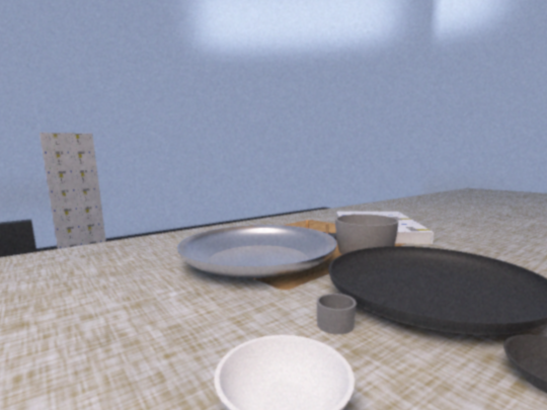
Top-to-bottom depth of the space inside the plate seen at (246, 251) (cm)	3.1
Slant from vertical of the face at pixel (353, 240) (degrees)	7
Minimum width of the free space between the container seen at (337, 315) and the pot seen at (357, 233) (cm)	20.4
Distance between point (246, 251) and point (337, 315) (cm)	29.5
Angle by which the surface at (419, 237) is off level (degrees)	87
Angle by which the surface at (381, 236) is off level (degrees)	85
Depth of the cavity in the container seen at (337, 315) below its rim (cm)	2.0
